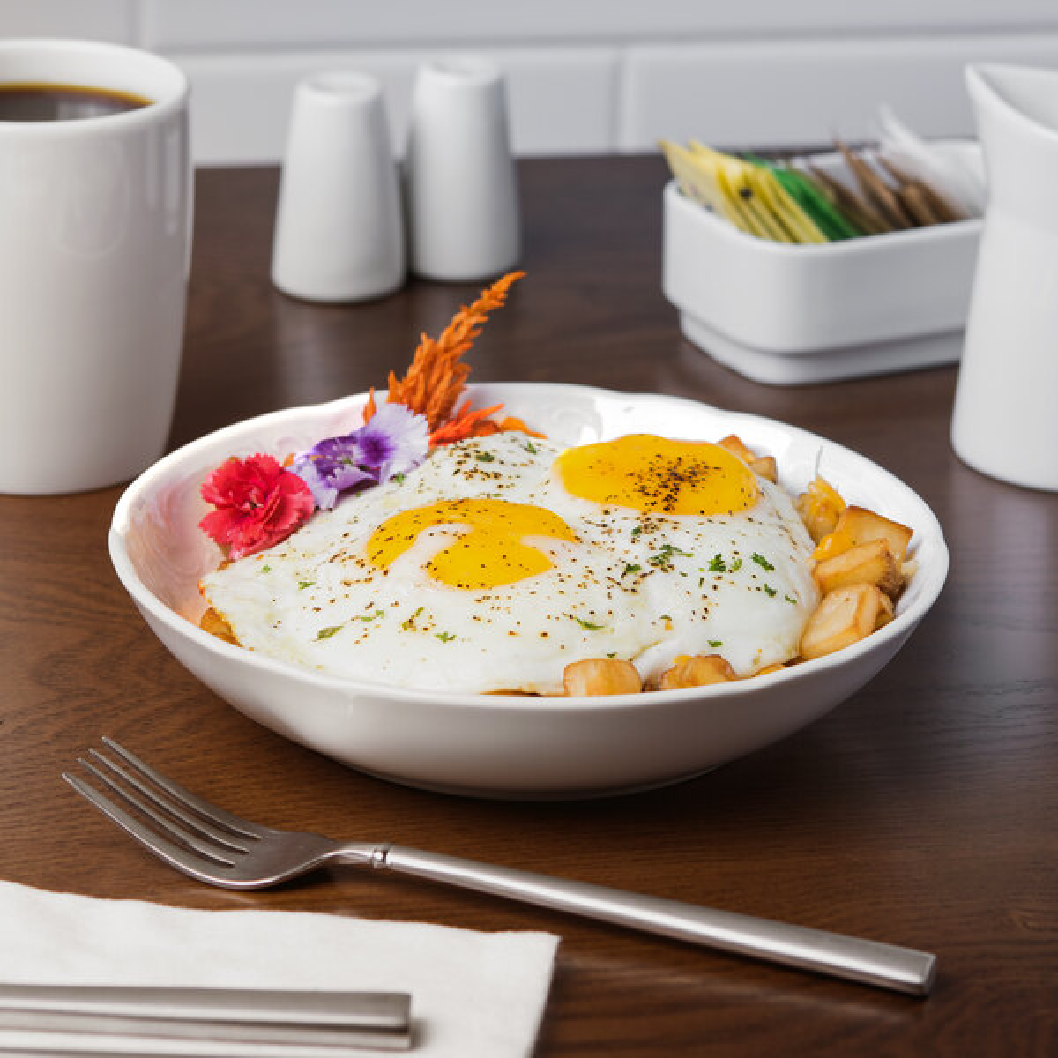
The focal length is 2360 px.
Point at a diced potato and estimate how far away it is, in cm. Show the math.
Pixel: (864, 533)
Endpoints: (820, 540), (912, 531)
Size in pixels = √((912 - 820)² + (540 - 531)²) = 92 px
True size ≈ 2.3 cm
Distance = focal length · true size / size in pixels = 2360 · 2.3 / 92 = 59.0 cm
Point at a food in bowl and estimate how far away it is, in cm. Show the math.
Pixel: (535, 556)
Endpoints: (207, 529), (905, 572)
Size in pixels = √((905 - 207)² + (572 - 529)²) = 699 px
True size ≈ 17.3 cm
Distance = focal length · true size / size in pixels = 2360 · 17.3 / 699 = 58.4 cm
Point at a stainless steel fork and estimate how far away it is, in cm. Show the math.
Pixel: (302, 852)
Endpoints: (69, 782), (930, 972)
Size in pixels = √((930 - 69)² + (972 - 782)²) = 882 px
True size ≈ 19.2 cm
Distance = focal length · true size / size in pixels = 2360 · 19.2 / 882 = 51.4 cm
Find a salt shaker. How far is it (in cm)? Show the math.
Pixel: (339, 194)
Endpoints: (339, 71), (339, 300)
Size in pixels = 300 - 71 = 229 px
True size ≈ 8.2 cm
Distance = focal length · true size / size in pixels = 2360 · 8.2 / 229 = 84.5 cm
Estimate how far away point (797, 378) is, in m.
0.801
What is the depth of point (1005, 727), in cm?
58.9
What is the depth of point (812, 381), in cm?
80.3
